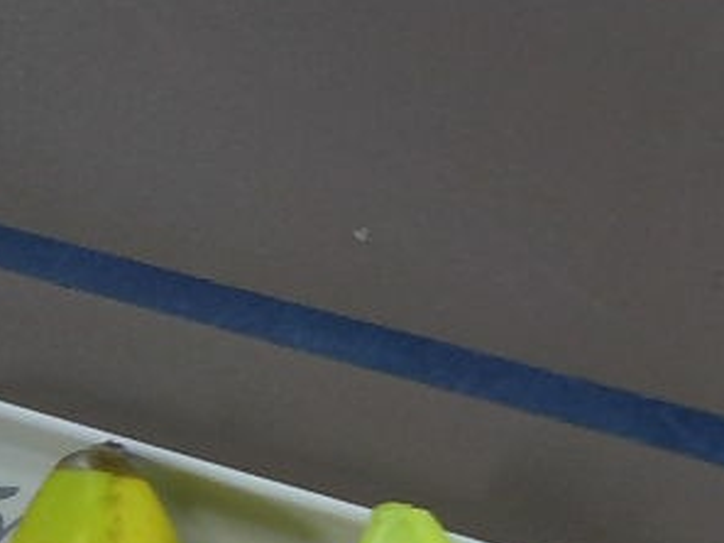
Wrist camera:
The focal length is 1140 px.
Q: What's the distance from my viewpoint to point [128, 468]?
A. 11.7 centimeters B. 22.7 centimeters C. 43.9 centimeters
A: B. 22.7 centimeters
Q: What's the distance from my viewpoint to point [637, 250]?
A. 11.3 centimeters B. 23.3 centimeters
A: B. 23.3 centimeters
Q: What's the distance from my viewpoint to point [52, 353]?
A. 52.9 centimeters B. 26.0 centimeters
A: B. 26.0 centimeters
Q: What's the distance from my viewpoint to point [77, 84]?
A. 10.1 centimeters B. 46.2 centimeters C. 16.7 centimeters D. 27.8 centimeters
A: D. 27.8 centimeters
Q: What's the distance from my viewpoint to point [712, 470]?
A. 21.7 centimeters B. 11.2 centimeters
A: A. 21.7 centimeters
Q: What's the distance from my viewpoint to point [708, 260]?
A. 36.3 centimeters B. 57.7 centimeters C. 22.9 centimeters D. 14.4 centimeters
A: C. 22.9 centimeters
